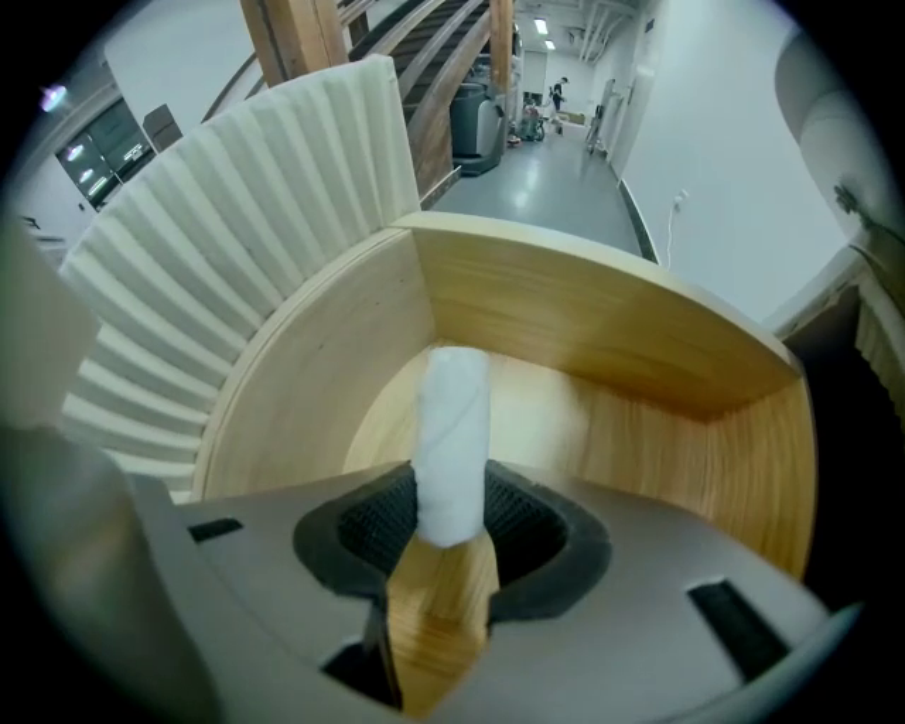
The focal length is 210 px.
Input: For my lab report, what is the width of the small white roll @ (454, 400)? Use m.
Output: About 0.032 meters
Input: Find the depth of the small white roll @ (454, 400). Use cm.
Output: About 9.2 centimeters
